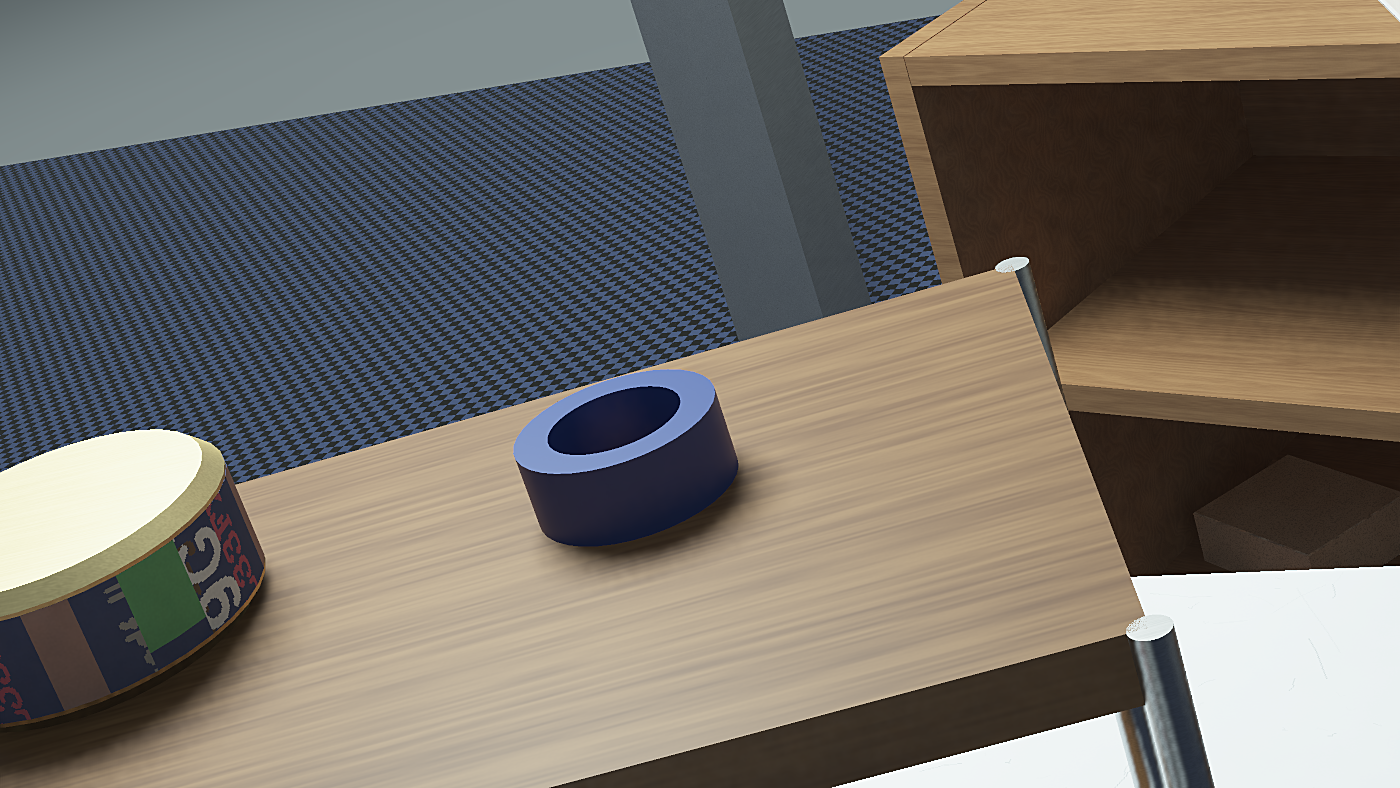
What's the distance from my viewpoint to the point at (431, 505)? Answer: approximately 0.593m
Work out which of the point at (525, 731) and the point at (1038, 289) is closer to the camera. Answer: the point at (525, 731)
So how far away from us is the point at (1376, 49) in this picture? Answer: approximately 1.137m
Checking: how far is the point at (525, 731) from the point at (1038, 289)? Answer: approximately 0.990m
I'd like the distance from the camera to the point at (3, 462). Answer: approximately 4.211m
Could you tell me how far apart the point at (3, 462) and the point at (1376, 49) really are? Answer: approximately 3.440m
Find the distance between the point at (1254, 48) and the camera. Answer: approximately 1.180m
